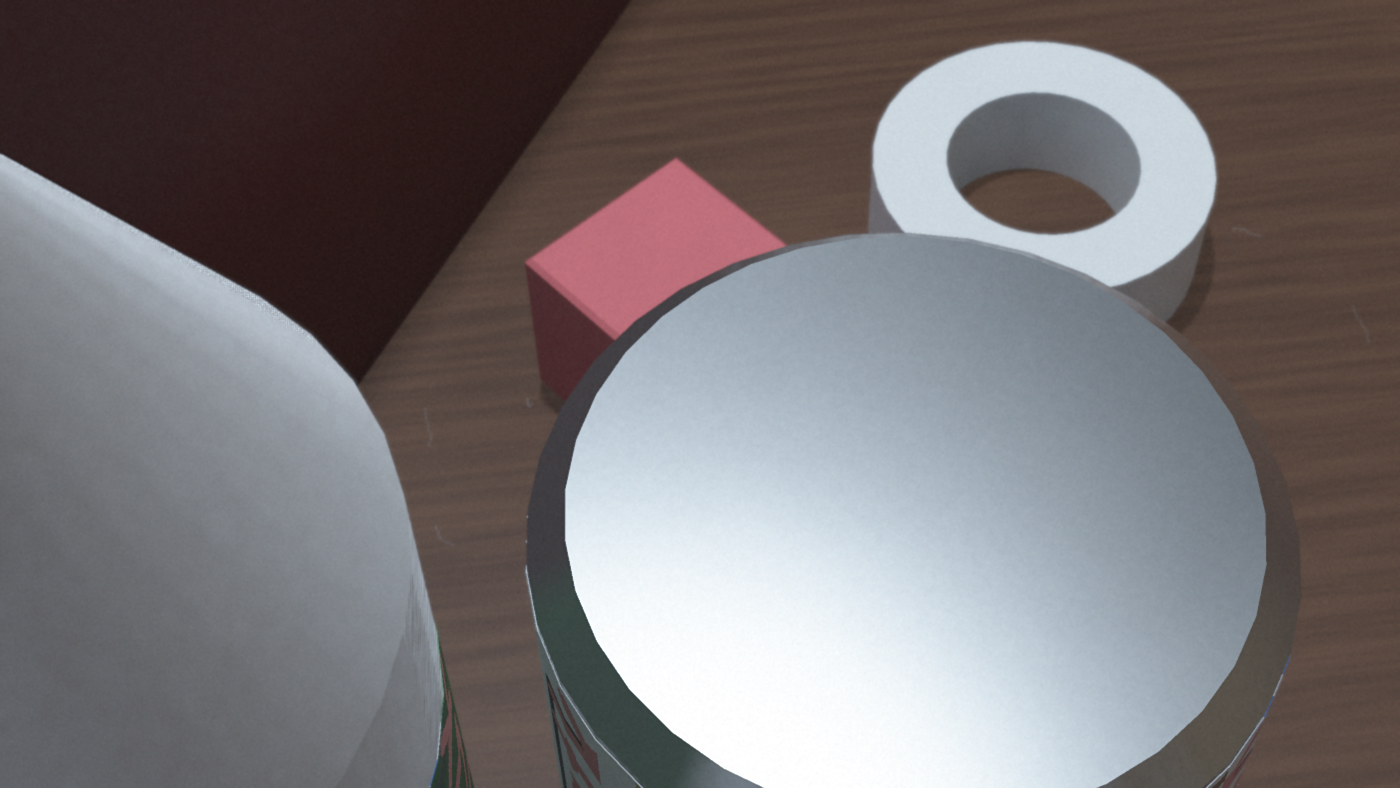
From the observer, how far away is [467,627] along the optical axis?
31.9 centimetres

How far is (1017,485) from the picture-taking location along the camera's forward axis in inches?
7.86

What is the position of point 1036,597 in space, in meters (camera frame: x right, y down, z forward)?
(0.031, 0.019, 0.192)

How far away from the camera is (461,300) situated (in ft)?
1.170

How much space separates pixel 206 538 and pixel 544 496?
0.069 m

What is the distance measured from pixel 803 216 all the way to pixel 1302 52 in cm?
10.1

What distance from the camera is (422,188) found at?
34.3cm

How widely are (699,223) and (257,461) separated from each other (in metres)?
0.187

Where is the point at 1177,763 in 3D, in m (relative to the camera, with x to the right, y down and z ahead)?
(0.042, 0.032, 0.184)

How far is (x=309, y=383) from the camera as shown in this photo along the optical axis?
15.5cm

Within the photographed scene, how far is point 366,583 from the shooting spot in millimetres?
150

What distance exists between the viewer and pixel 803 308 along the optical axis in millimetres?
213

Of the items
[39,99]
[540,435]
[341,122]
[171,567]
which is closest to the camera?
[171,567]

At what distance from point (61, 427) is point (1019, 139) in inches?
10.28

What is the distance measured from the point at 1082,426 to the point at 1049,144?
0.561 feet

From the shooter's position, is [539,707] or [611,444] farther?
[539,707]

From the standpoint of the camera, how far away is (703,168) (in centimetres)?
37.4

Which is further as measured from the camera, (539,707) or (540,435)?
(540,435)

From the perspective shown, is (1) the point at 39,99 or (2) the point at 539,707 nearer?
(1) the point at 39,99

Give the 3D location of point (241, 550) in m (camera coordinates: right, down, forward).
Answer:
(-0.030, 0.010, 0.139)

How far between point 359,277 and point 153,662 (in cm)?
20.4

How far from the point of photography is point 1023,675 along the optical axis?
7.39 inches

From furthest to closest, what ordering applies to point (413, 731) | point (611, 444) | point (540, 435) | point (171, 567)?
1. point (540, 435)
2. point (611, 444)
3. point (413, 731)
4. point (171, 567)
